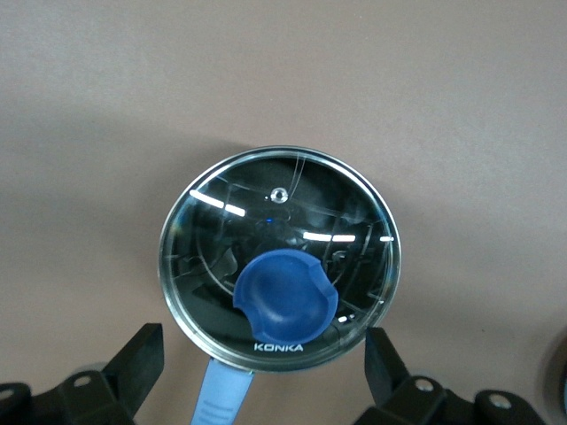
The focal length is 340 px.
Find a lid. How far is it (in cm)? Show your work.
Location: (275, 199)
Edge pixels: (159, 258), (400, 258)
Size in pixels = 400 − 159 = 241 px
Actual size ≈ 17.1 cm
Distance = focal length × actual size ÷ size in pixels = 340 × 17.1 ÷ 241 = 24.1 cm
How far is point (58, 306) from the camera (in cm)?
33.0
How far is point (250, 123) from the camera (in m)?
0.303
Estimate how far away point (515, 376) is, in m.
0.380
